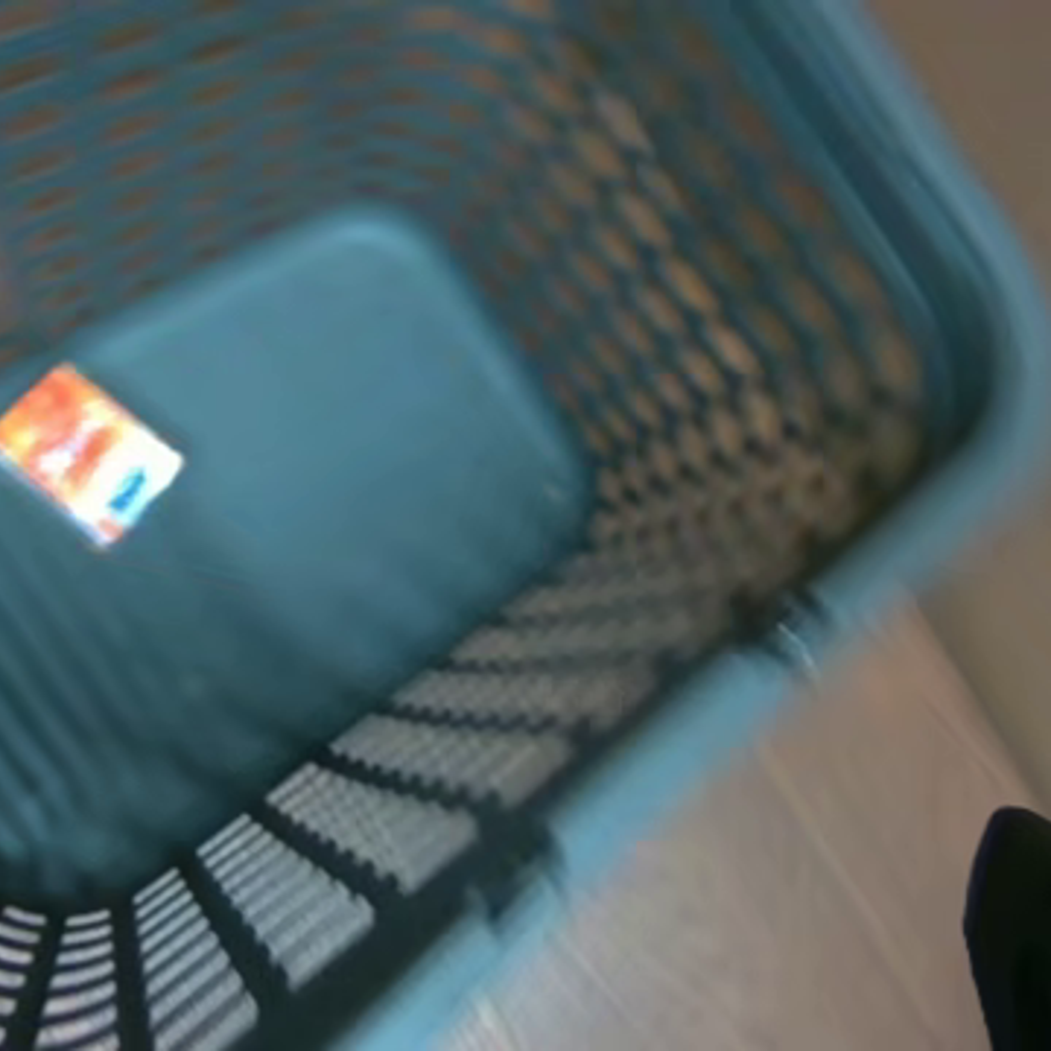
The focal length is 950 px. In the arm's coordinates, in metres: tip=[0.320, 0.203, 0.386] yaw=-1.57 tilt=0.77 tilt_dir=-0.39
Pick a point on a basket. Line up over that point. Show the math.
Basket: pixel (538, 278)
Going straight down, the gripper lands at: (165, 783)
Error right in the picture ≈ 0.162 m
Error up in the picture ≈ 0.255 m
Picture right, in the arm's axes = (cos(yaw), sin(yaw)) = (cos(-1.57), sin(-1.57)) = (0.001, -1.000)
Picture up, in the arm's axes = (-sin(yaw), cos(yaw)) = (1.000, 0.001)
Move = error right · picture right + error up · picture up = 0.162 · (0.001, -1.000) + 0.255 · (1.000, 0.001) = (0.255, -0.162) m
Goal = tip + move = (0.320, 0.203) + (0.255, -0.162) = (0.575, 0.041) m
Length of the move = √(0.255² + (-0.162)²) = 0.302 m
Lined up before the move (within 0.02 m)? 0.302 ≥ 0.02, so no
